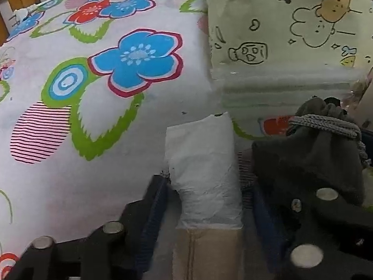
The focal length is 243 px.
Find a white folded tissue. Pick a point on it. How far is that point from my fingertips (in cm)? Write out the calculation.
Where the fingertips would meet: pixel (206, 183), depth ≈ 13.1 cm
White folded tissue: pixel (204, 172), depth ≈ 11.2 cm
Ahead = object depth - fingertip depth = 11.2 - 13.1 = -1.9 cm
Right of the fingertips ≈ -0.1 cm
Down from the fingertips ≈ -1.0 cm
Straight-line distance = √(ahead² + right² + down²) = √((-1.9)² + (-0.1)² + (-1.0)²) = 2.1 cm
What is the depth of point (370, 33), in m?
0.125
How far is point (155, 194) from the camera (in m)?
0.098
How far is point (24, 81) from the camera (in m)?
0.186
